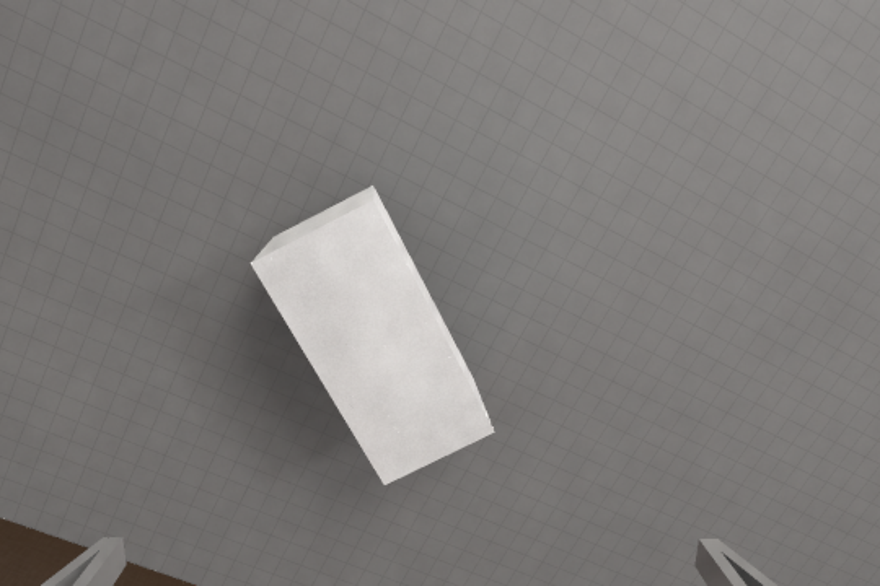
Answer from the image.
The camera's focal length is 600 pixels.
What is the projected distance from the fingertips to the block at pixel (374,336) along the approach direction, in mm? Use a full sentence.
The approach depth from the fingertips to the block at pixel (374,336) is about 114 millimetres.

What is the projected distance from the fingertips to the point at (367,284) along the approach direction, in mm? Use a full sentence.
The approach depth from the fingertips to the point at (367,284) is about 114 millimetres.

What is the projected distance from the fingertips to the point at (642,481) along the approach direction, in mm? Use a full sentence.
The approach depth from the fingertips to the point at (642,481) is about 176 millimetres.

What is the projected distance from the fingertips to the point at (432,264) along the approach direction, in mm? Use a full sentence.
The approach depth from the fingertips to the point at (432,264) is about 167 millimetres.

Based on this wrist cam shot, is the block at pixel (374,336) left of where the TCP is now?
yes

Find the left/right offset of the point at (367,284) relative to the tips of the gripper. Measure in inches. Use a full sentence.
Seen from the wrist camera, the point at (367,284) is offset from the fingertips by 0.6 inches to the left.

